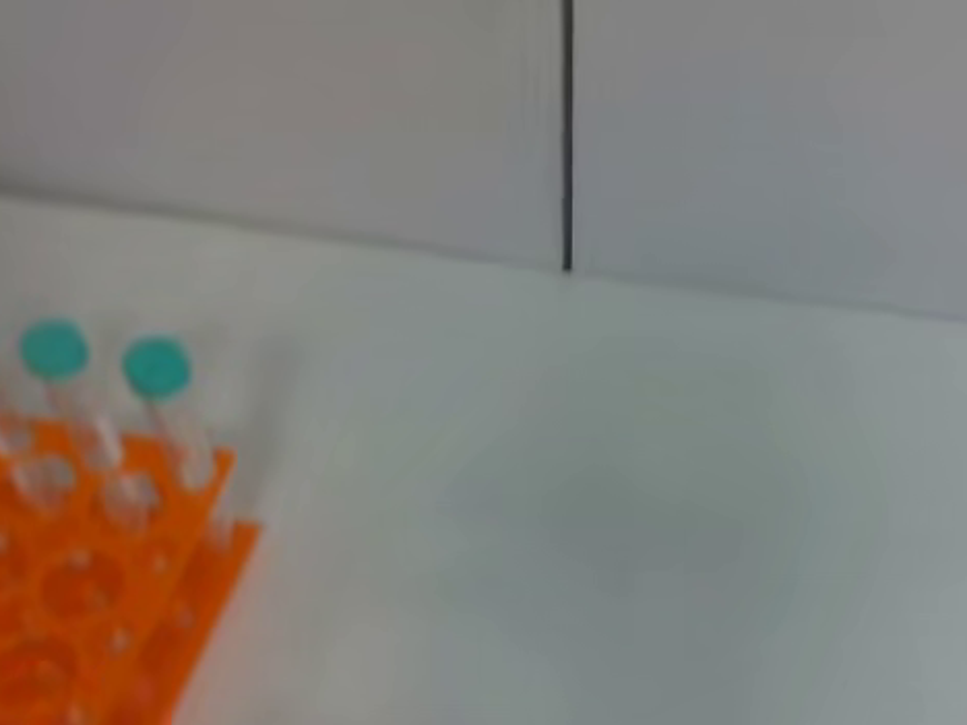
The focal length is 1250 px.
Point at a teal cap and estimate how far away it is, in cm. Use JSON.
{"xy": [160, 370], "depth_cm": 41.4}
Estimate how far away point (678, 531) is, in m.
0.530
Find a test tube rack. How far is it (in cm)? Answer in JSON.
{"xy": [94, 614], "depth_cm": 43.0}
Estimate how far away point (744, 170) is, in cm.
56.0
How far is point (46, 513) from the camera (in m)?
0.457
